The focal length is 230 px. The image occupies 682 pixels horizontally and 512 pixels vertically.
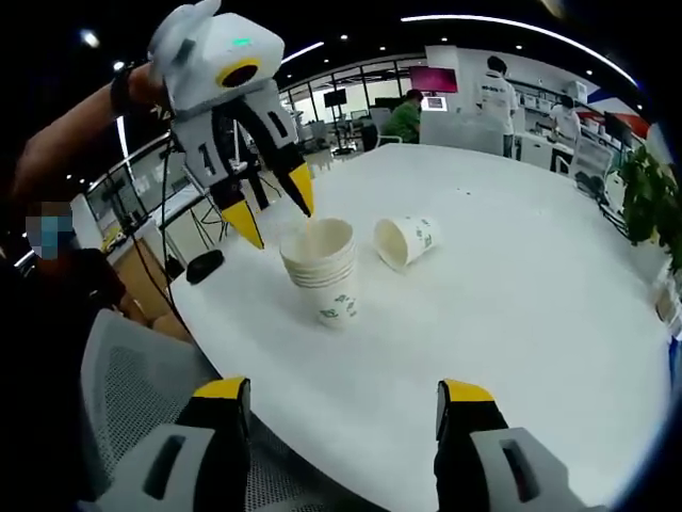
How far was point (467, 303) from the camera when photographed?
0.253m

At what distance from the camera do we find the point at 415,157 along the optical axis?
30.90 inches

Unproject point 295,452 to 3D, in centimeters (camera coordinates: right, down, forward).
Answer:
(-4.4, 17.4, 16.1)

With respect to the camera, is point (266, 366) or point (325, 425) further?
point (266, 366)

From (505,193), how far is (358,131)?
12.821ft

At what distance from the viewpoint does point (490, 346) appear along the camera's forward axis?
0.202 metres

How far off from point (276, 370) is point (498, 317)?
276 mm

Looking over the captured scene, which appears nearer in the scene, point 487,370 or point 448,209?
point 487,370

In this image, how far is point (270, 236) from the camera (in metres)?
0.477

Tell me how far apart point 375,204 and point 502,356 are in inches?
16.18

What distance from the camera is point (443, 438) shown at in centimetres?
6.3

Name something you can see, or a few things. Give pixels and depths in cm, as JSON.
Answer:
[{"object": "round white worktop", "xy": [513, 310], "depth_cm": 22.5}, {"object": "single white paper cup", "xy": [405, 239], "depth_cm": 28.8}]

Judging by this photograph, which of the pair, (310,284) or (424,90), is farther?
(424,90)

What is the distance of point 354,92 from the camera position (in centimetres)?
354.4

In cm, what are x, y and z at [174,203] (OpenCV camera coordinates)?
(-46.4, -19.2, 47.2)

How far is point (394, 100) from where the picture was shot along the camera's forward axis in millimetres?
2625

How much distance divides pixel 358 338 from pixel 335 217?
307mm

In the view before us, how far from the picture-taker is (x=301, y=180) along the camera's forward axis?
182mm
